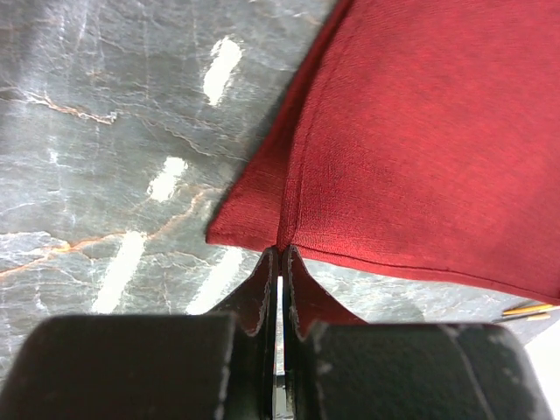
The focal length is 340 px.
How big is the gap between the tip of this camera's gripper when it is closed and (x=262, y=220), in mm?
40

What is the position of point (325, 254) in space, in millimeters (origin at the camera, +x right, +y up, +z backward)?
(27, -28, -223)

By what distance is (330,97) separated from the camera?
0.157 meters

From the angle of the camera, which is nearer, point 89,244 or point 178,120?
point 178,120

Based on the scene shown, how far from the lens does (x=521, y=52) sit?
0.180 meters

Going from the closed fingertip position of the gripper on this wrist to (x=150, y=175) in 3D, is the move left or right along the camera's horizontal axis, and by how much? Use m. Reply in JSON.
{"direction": "left", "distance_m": 0.056}

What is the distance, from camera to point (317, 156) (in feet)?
0.575

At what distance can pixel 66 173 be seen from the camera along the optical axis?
13.2cm

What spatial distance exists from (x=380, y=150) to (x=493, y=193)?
13.0 centimetres

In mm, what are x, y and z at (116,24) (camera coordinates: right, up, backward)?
(-54, 60, -109)

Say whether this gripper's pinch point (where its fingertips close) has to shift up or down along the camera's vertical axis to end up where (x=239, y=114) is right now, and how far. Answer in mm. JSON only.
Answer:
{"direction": "up", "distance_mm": 60}

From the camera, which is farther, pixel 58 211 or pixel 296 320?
pixel 58 211

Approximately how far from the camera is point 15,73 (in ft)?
0.350

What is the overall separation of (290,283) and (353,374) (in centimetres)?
7.2

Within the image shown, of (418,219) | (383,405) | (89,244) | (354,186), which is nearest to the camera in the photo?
(383,405)

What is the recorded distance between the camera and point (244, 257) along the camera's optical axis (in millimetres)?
202

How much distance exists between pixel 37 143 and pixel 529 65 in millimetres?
241

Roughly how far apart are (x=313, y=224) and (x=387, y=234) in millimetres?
69

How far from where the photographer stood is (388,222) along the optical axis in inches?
9.21

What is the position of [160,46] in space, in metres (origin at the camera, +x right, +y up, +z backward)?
(-0.043, 0.057, -0.117)

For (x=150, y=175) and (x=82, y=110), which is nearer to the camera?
(x=82, y=110)

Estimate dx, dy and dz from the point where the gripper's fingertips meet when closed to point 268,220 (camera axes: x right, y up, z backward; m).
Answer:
(-0.007, 0.013, -0.038)

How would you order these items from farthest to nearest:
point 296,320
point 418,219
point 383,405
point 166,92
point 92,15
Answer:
point 418,219 → point 166,92 → point 92,15 → point 296,320 → point 383,405

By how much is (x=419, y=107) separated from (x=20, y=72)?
0.171m

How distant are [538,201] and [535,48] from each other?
0.162m

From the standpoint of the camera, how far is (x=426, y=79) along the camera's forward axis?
0.556ft

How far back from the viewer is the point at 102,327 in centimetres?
3.4
